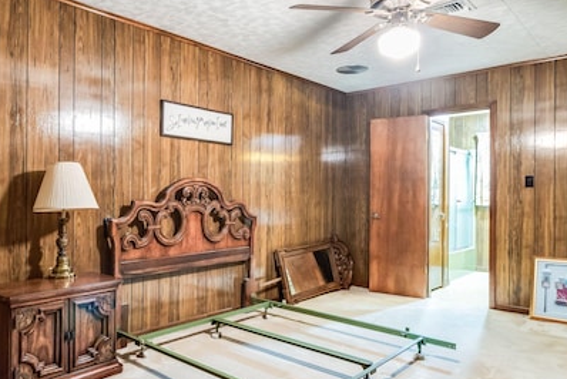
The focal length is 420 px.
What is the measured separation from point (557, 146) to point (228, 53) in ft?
11.0

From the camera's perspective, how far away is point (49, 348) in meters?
2.32

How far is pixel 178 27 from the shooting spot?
347cm

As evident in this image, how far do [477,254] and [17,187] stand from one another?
23.3 feet

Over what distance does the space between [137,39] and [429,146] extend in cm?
345

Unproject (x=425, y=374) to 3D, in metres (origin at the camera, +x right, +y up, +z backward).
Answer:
(0.91, -1.21, -2.85)

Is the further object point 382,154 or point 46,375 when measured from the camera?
point 382,154

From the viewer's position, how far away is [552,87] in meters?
4.54

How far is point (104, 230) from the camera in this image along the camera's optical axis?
308 cm

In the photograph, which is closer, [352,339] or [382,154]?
[352,339]

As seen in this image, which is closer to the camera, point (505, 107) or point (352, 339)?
point (352, 339)

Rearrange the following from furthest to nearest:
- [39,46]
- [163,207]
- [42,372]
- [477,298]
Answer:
[477,298]
[163,207]
[39,46]
[42,372]

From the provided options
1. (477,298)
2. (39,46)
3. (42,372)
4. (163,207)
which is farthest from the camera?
(477,298)

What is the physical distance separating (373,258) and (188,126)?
2.90 metres

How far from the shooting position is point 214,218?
3.98 m

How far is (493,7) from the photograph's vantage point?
3259 mm

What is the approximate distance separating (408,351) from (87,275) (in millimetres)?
2416

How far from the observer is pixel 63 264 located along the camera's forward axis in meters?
2.60

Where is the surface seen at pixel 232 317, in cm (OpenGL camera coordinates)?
(-49, -120, -392)

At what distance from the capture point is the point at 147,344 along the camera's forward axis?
280 centimetres

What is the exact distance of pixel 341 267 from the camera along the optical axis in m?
5.48

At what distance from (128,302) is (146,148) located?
1.25 m

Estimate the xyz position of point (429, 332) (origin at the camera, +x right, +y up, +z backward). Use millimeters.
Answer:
(1232, -1234, -3766)
